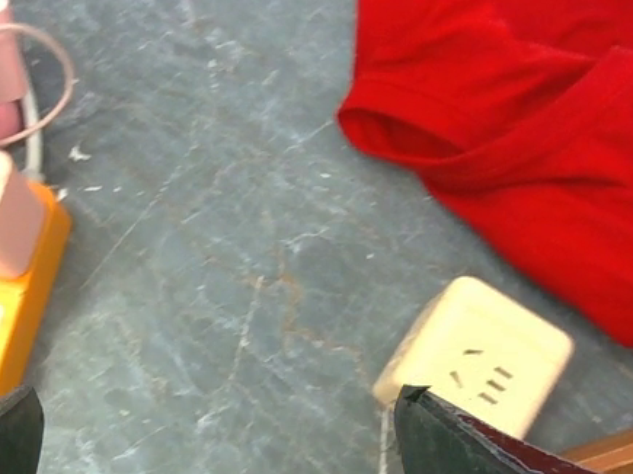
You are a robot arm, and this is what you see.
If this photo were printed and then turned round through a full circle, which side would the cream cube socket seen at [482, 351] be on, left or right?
right
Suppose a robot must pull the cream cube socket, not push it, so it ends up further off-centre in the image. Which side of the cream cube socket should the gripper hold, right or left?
right
